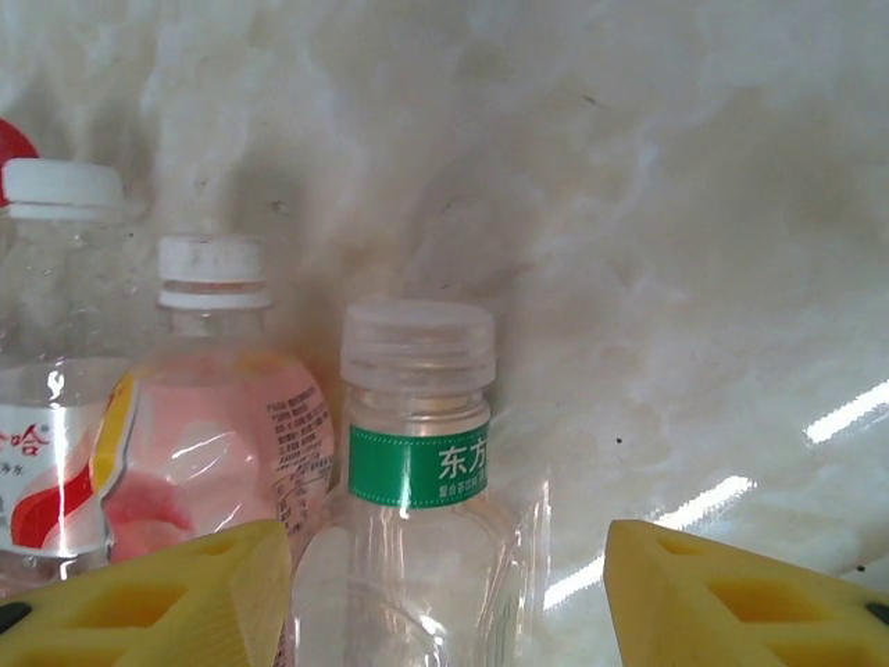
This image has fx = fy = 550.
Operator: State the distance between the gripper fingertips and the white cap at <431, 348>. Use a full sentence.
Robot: The white cap at <431, 348> is located 0.050 meters from the end effector's fingertips.
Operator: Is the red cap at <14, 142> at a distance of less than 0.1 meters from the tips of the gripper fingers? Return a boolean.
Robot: False
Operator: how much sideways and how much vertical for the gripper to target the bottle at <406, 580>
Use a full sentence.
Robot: You point straight at the bottle at <406, 580> after moving 0.014 meters to the left and 0.089 meters down.
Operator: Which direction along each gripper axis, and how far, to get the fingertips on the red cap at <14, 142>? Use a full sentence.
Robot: Using the gripper's own axes, the move from the fingertips to the red cap at <14, 142> is 0.152 meters to the left, 0.052 meters up and 0.134 meters forward.
